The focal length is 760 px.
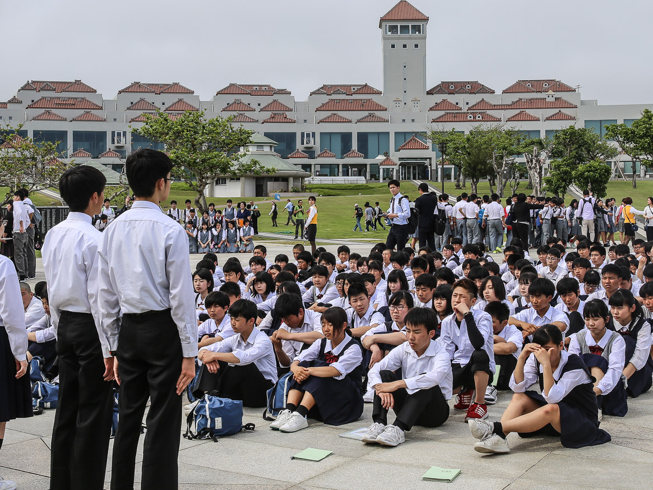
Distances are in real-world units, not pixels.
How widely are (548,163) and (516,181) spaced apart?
7.94m

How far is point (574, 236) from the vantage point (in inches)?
854

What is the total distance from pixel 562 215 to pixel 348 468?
1935 centimetres

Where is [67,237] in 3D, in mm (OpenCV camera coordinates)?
(-1485, -44, 4342)

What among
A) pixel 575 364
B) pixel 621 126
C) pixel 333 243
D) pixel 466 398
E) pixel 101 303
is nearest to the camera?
pixel 101 303

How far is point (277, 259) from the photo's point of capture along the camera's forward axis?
12.9m

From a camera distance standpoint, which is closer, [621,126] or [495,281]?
[495,281]

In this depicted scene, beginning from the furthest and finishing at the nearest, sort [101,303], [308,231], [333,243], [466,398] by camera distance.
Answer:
1. [333,243]
2. [308,231]
3. [466,398]
4. [101,303]

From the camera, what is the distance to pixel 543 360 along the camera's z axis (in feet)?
18.7

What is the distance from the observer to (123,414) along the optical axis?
13.6ft

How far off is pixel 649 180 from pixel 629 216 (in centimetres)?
5779

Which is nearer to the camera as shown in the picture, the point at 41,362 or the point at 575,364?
the point at 575,364

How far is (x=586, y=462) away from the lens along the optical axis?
5.49 m

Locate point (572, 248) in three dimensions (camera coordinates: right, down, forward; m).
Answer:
(5.09, 0.07, 15.89)

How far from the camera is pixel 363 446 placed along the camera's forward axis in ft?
19.7

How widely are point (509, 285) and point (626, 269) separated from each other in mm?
1829

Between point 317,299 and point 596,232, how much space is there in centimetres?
1620

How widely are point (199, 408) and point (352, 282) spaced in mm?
2386

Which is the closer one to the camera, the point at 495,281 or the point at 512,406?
the point at 512,406

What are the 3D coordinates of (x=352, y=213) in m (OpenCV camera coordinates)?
(1.47, -1.78, 42.50)

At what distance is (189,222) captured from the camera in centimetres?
2810

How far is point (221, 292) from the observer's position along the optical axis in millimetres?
7973

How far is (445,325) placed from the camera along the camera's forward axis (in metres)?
7.17
